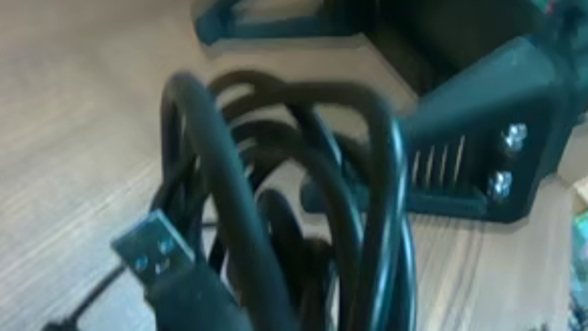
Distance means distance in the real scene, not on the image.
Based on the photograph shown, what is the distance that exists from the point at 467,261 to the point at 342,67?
0.767 ft

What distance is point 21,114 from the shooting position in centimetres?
38.6

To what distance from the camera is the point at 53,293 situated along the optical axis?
33.8 centimetres

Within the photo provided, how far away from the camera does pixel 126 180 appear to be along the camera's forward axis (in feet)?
1.343

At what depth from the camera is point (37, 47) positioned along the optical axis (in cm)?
42.2

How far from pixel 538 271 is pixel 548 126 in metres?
0.590

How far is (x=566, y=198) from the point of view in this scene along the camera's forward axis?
91.5 centimetres

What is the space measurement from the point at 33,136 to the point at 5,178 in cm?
3.5

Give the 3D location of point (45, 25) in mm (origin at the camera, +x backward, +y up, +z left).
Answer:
(-437, 91, 159)

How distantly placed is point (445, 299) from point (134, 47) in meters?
0.329

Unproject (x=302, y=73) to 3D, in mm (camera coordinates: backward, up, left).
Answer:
(-616, 86, -9)

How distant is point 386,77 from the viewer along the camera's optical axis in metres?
0.743

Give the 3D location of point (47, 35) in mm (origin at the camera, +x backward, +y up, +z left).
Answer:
(-433, 84, 156)

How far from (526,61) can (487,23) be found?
0.109 feet

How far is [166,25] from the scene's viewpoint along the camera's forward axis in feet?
1.710

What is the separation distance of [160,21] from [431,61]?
0.327 metres

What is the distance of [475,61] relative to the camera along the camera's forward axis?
214 mm

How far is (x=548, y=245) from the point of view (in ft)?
2.547
